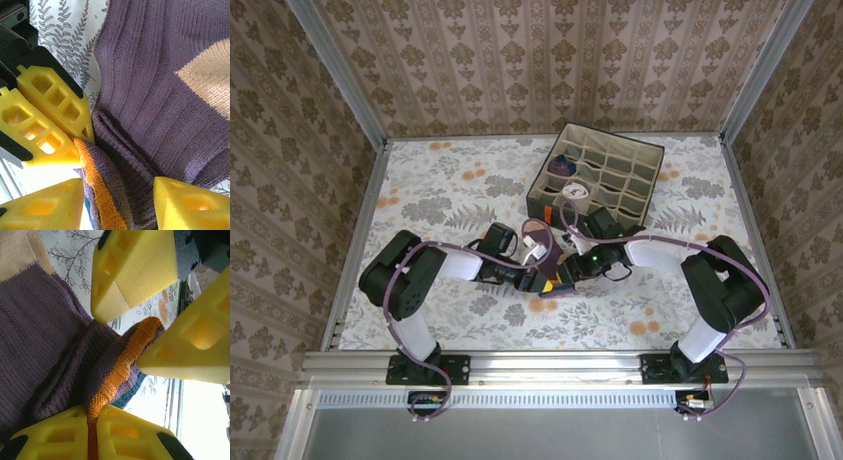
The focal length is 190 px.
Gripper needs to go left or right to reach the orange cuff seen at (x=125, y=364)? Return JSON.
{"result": "right"}

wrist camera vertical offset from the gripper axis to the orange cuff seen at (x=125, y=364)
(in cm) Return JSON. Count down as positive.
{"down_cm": -2.5}

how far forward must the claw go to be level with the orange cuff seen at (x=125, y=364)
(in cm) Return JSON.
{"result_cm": 0.6}

